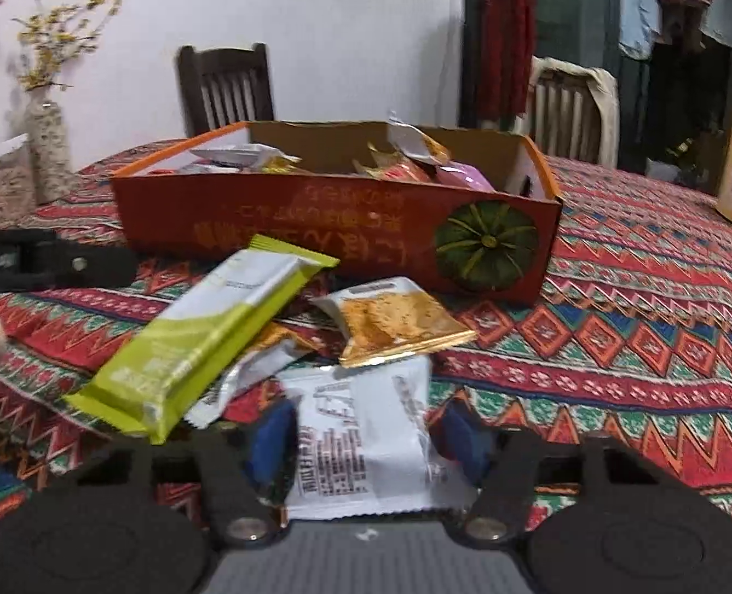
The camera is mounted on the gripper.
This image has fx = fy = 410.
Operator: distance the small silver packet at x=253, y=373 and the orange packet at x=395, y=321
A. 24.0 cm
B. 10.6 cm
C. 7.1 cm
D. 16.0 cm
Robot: C
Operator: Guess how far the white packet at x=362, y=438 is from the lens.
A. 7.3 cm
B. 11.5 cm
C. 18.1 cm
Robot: B
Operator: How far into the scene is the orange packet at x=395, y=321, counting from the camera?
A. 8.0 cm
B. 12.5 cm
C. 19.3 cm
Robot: C
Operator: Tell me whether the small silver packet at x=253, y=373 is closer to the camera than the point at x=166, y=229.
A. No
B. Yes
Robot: B
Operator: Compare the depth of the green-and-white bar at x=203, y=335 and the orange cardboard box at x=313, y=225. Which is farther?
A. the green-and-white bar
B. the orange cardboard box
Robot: B
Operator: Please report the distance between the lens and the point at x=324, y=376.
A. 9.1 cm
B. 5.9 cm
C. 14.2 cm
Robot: C
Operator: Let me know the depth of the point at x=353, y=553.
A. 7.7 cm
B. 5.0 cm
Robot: B
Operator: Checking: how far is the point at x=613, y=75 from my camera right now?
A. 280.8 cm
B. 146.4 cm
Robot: B
